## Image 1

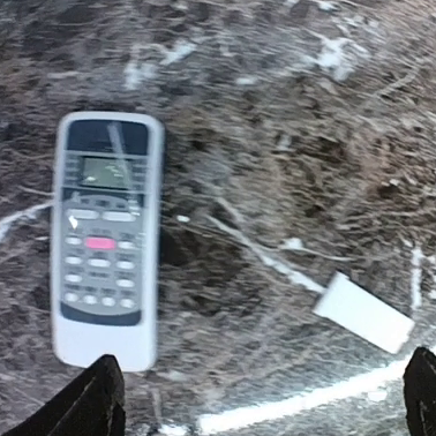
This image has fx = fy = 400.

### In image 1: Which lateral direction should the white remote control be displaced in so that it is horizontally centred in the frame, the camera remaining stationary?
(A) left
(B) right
B

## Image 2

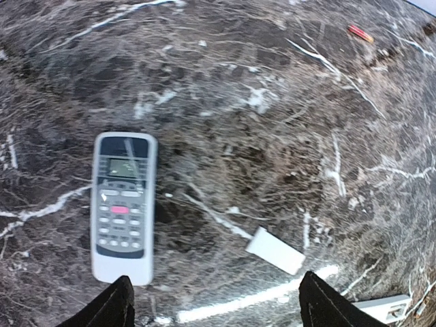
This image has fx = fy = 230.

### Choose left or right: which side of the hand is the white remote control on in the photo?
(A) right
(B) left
B

